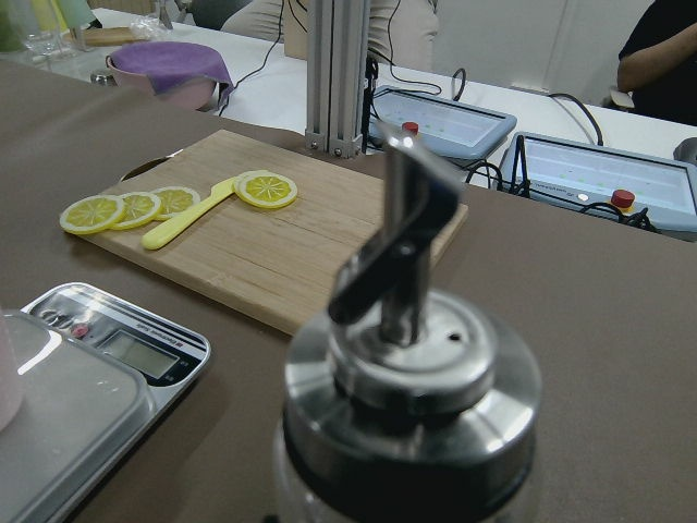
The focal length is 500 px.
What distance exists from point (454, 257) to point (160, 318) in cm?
26.7

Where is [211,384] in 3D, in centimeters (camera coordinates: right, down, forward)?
(-9.6, 8.7, 35.1)

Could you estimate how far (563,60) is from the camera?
7.102ft

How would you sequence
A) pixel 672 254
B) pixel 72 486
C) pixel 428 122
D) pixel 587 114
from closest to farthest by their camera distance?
1. pixel 72 486
2. pixel 672 254
3. pixel 428 122
4. pixel 587 114

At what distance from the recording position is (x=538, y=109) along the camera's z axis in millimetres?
1077

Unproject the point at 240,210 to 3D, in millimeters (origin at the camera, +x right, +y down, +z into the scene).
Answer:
(-108, -48, 495)

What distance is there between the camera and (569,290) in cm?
45.2

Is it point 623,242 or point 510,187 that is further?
point 510,187

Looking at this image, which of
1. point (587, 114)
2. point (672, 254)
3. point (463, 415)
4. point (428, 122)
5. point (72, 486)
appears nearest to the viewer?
point (463, 415)

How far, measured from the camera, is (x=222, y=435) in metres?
0.321

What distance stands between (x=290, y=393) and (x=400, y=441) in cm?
4.1

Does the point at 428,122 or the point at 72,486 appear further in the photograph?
the point at 428,122

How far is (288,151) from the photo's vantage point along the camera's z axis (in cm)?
59.9

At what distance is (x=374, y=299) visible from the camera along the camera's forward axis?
0.494ft

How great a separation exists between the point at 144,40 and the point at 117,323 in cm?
118.8

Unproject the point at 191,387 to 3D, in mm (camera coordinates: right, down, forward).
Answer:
(-110, 88, 349)

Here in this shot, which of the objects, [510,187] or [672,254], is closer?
[672,254]

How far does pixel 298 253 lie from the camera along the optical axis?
1.467ft

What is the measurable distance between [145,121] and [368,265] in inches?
24.83

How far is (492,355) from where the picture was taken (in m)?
0.167

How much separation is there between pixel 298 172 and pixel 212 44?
0.946 meters

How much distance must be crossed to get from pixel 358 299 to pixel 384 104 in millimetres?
887

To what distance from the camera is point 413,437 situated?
0.507 feet
